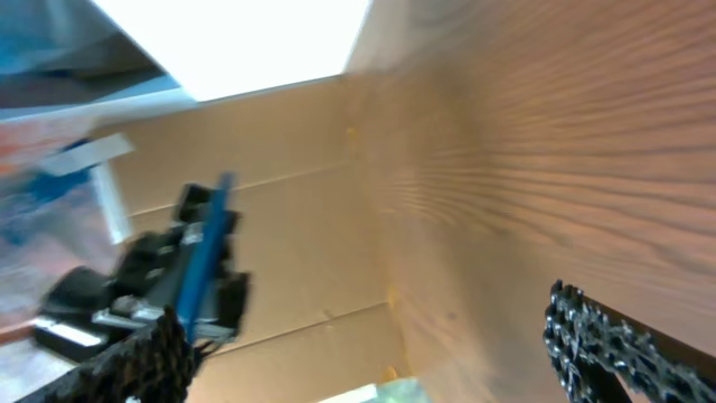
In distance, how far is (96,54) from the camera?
76.1 centimetres

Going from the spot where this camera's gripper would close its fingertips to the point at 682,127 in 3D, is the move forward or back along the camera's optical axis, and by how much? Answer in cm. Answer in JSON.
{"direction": "forward", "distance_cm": 7.4}

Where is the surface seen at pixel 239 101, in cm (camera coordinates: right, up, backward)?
(-28.7, 24.6, -90.7)

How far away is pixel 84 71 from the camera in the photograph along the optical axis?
0.82 m

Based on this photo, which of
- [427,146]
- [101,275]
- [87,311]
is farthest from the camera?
[427,146]

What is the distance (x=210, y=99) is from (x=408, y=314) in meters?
0.70

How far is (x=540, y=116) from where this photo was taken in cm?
25.7

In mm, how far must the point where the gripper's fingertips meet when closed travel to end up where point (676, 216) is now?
187

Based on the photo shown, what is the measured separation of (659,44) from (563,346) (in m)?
0.17

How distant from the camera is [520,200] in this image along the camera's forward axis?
0.31 m

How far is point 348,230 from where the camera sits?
0.95 m

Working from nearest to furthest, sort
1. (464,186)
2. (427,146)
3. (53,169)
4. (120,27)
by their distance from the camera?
(464,186)
(427,146)
(120,27)
(53,169)

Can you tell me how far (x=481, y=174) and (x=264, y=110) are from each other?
0.69m

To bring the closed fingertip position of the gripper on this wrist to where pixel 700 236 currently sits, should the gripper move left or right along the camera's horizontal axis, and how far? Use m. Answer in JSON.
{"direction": "right", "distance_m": 0.167}

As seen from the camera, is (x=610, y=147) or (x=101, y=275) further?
(x=101, y=275)

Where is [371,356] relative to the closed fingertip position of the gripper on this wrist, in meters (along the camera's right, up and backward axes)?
(0.047, -0.384, -0.872)

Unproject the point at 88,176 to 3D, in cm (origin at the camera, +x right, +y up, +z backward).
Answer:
(-63.5, 5.6, -86.0)

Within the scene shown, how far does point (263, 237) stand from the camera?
91.9cm

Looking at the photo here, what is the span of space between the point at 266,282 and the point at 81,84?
639mm

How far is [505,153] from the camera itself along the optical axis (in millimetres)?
311

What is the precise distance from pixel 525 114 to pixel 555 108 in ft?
0.10

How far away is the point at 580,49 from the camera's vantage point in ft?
0.69

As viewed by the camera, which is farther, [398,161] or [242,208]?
[242,208]

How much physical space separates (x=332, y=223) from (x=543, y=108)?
0.72 m

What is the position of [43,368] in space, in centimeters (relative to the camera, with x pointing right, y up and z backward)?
(-74.0, -40.2, -85.5)

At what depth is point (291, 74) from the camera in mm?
853

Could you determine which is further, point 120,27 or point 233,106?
point 233,106
